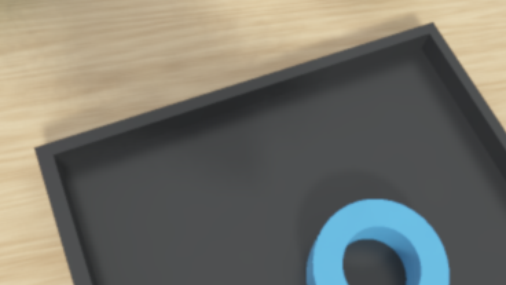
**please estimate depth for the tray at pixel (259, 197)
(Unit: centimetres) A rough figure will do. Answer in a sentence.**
Along the camera's viewing axis, the tray at pixel (259, 197) is 23 centimetres out.

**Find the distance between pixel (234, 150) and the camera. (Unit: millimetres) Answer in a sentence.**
Along the camera's viewing axis, pixel (234, 150) is 239 millimetres out.

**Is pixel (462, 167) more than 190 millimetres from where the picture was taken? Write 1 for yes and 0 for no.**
1

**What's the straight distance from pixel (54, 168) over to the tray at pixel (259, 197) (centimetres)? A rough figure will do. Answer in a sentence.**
The 3D distance between pixel (54, 168) and the tray at pixel (259, 197) comes to 8 centimetres.

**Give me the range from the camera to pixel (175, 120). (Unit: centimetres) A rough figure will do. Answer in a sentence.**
Measured from the camera, pixel (175, 120) is 23 centimetres away.

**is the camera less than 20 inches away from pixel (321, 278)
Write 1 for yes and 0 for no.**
1

